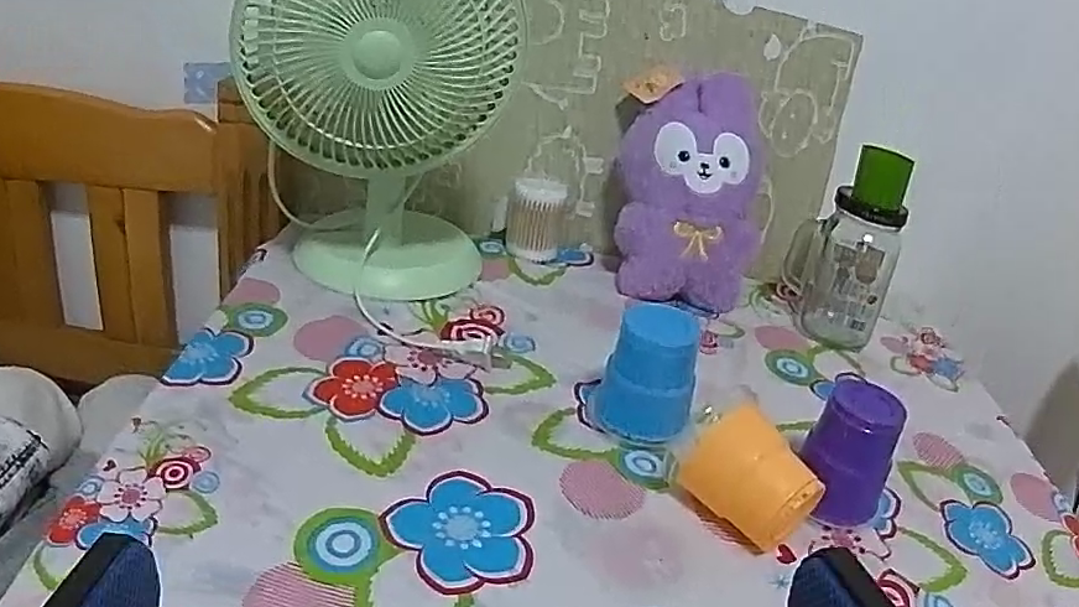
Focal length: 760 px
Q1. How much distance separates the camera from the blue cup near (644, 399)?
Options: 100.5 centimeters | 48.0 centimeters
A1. 48.0 centimeters

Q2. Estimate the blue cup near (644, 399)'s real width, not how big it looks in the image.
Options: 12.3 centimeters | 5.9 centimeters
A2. 5.9 centimeters

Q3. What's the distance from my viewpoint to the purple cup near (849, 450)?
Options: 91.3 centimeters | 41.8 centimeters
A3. 41.8 centimeters

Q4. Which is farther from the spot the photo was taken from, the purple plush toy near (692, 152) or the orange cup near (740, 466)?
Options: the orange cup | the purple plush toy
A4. the purple plush toy

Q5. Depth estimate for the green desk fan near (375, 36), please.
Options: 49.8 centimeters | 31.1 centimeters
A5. 49.8 centimeters

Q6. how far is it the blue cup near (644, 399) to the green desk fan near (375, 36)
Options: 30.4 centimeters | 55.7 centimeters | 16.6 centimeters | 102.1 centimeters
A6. 30.4 centimeters

